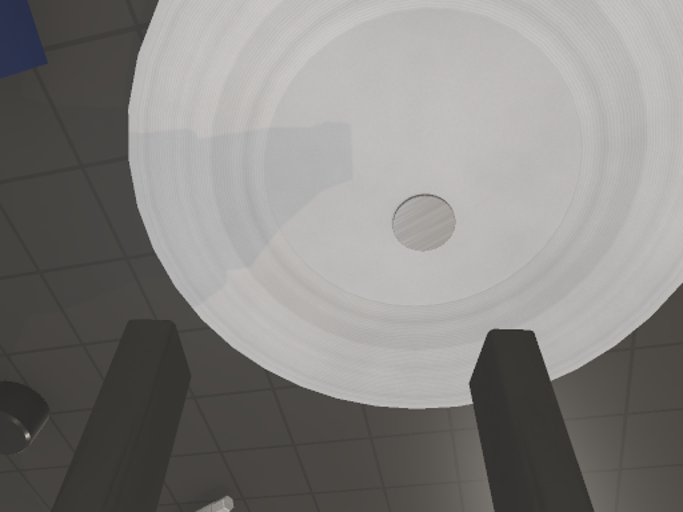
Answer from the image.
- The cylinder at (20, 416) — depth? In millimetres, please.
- About 256 mm from the camera.
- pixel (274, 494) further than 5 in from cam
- Yes
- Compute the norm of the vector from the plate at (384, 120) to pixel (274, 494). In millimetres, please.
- About 236 mm.
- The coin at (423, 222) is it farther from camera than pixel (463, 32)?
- Yes
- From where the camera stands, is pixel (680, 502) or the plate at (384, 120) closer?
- The plate at (384, 120), I think.
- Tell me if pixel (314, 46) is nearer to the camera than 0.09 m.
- No
